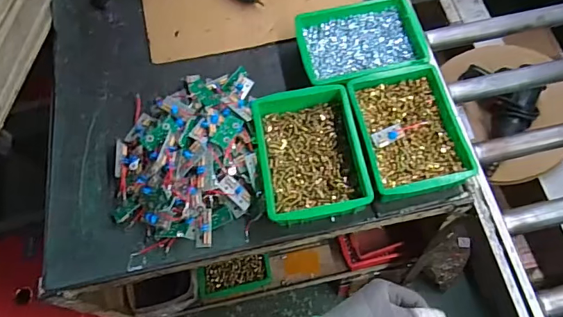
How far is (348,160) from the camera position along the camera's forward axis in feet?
2.620

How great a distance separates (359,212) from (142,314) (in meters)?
0.604

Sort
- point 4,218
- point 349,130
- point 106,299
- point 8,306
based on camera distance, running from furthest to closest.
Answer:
point 4,218 > point 8,306 > point 106,299 > point 349,130

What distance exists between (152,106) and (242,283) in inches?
19.53

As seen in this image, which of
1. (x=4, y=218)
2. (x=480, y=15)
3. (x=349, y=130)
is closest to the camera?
(x=349, y=130)

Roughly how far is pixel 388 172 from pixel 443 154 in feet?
0.351

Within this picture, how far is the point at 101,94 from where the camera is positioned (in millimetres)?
930

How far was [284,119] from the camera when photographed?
84.3cm

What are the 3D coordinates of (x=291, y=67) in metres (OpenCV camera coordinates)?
(0.022, -0.195, 0.925)

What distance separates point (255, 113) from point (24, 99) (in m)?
1.100

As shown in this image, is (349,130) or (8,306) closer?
(349,130)

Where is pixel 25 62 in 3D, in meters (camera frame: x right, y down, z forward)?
(-0.533, -0.202, 0.947)

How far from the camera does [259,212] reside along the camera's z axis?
2.582 feet

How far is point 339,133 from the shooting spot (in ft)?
2.707

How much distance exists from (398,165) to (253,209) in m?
0.275

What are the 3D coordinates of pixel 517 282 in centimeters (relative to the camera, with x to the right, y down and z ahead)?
(40.2, 21.1, 71.4)

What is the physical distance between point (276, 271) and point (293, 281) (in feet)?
0.173

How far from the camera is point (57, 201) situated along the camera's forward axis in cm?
83.1

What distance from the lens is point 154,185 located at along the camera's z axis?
780 millimetres

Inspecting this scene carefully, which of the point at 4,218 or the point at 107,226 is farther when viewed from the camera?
the point at 4,218

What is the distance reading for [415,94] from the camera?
81.7 cm

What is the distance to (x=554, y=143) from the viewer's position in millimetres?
848

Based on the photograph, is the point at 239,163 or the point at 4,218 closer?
the point at 239,163
